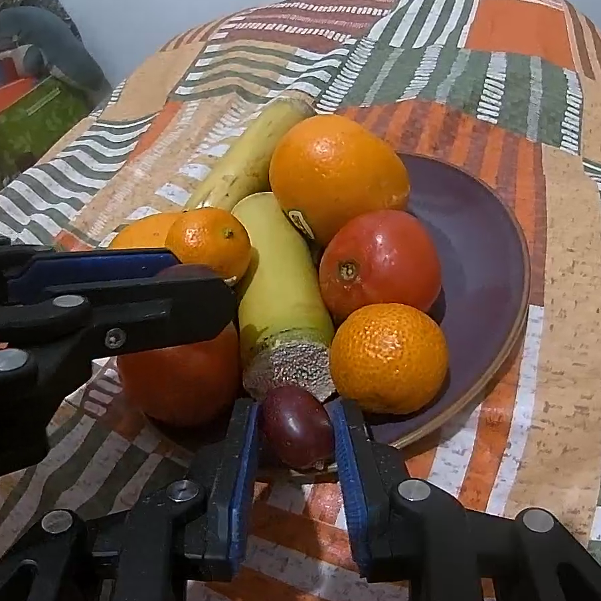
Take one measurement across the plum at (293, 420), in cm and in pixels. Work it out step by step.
True size ≈ 2.7 cm
Edges: (277, 387), (317, 468)
Size in the image = √((317 - 277)² + (468 - 387)²) = 90 px
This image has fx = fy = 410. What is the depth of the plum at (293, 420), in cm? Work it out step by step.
Distance from the camera = focal length × true size / size in the image = 410 × 2.7 / 90 = 12.3 cm
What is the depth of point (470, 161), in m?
0.24
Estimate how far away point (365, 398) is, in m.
0.12
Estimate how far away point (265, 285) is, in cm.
15.7
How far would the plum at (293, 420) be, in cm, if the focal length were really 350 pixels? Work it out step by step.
Distance from the camera = focal length × true size / size in the image = 350 × 2.7 / 90 = 10.5 cm
